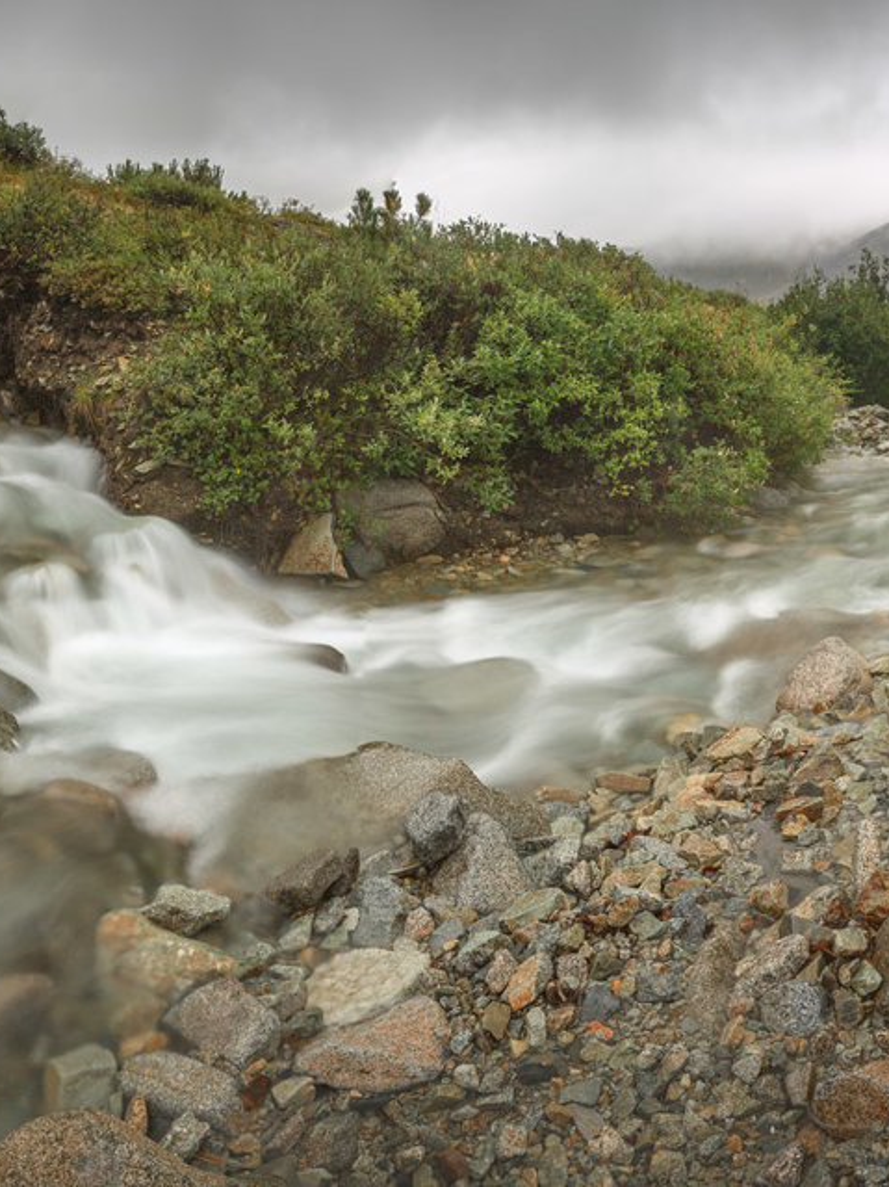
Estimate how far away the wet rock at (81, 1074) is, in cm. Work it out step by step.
Edge pixels: (43, 1077), (117, 1077)
Actual span ~ 28.6 cm
Span in the image = 117 - 43 = 74 px
Focal length ~ 1050 px
Distance from the camera = focal length * actual span / span in the image = 1050 * 28.6 / 74 = 405.8 cm
